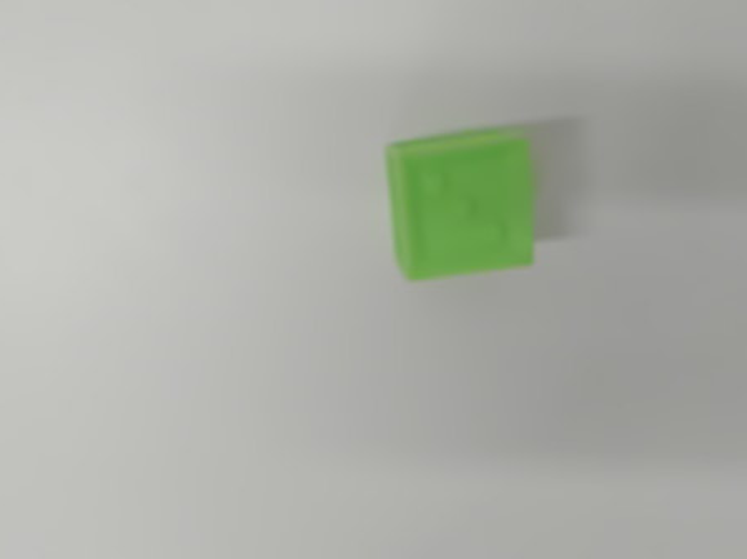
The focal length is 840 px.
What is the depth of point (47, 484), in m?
0.43
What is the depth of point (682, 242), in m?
0.41
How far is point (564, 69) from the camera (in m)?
0.38
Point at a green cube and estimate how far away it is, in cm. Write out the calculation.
Position in the image: (461, 187)
Opposite edges: (455, 135), (470, 271)
Size in pixels = sqrt((470 - 455)^2 + (271 - 135)^2) = 137 px
Real size ≈ 5.7 cm
Depth = focal length * real size / size in pixels = 840 * 5.7 / 137 = 34.9 cm
